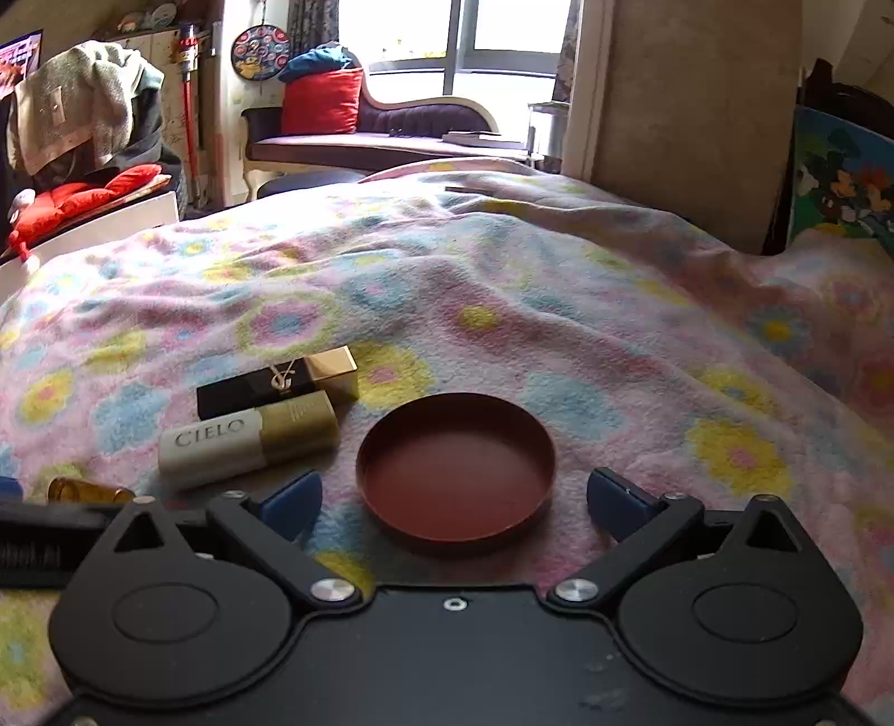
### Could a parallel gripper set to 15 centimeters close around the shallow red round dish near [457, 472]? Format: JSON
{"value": true}

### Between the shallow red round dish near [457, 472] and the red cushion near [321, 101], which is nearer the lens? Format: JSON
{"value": "shallow red round dish"}

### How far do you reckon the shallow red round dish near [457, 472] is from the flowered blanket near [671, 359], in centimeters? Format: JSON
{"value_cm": 16.2}

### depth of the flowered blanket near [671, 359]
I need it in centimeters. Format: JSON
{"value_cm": 23.0}

